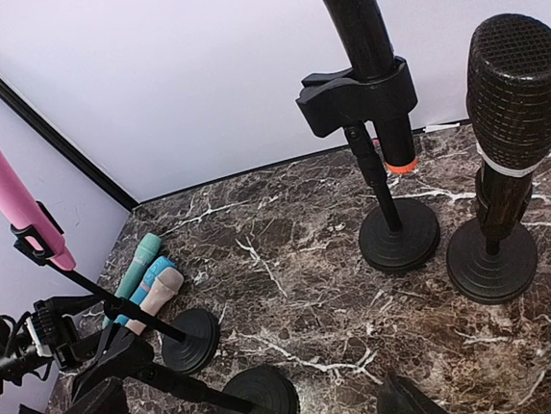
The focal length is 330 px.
- Is the left half of the image free of the black microphone near x=516, y=74?
- yes
- Would the black microphone near x=516, y=74 get closer to the centre if the camera's view shifted right?
- yes
